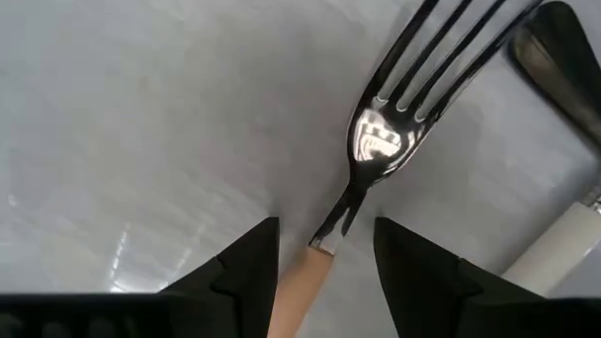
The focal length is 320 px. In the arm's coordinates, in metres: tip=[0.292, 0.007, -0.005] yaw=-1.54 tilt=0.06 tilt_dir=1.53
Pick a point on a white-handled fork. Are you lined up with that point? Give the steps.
White-handled fork: at (561, 243)
Going straight down, the gripper lands at: (329, 230)
Gap right in the picture ≈ 0.080 m
Gap up in the picture ≈ -0.004 m
Picture right, in the arm's axes = (cos(yaw), sin(yaw)) = (cos(-1.54), sin(-1.54)) = (0.031, -1.000)
Picture up, in the arm's axes = (-sin(yaw), cos(yaw)) = (1.000, 0.031)
Move = gap right · picture right + gap up · picture up = 0.080 · (0.031, -1.000) + (-0.004) · (1.000, 0.031) = (-0.002, -0.080) m
Goal = tip + move = (0.292, 0.007) + (-0.002, -0.080) = (0.290, -0.073) m
Length of the move = √((-0.002)² + (-0.080)²) = 0.080 m
Lined up (within 0.02 m)? 0.080 ≥ 0.02, so no
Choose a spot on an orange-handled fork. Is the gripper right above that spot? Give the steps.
Orange-handled fork: at (368, 159)
Going straight down, the gripper lands at: (329, 230)
Gap right in the picture ≈ 0.011 m
Gap up in the picture ≈ 0.026 m
Picture right, in the arm's axes = (cos(yaw), sin(yaw)) = (cos(-1.54), sin(-1.54)) = (0.031, -1.000)
Picture up, in the arm's axes = (-sin(yaw), cos(yaw)) = (1.000, 0.031)
Move = gap right · picture right + gap up · picture up = 0.011 · (0.031, -1.000) + 0.026 · (1.000, 0.031) = (0.026, -0.010) m
Goal = tip + move = (0.292, 0.007) + (0.026, -0.010) = (0.318, -0.003) m
Length of the move = √(0.026² + (-0.010)²) = 0.028 m
Lined up (within 0.02 m)? 0.028 ≥ 0.02, so no
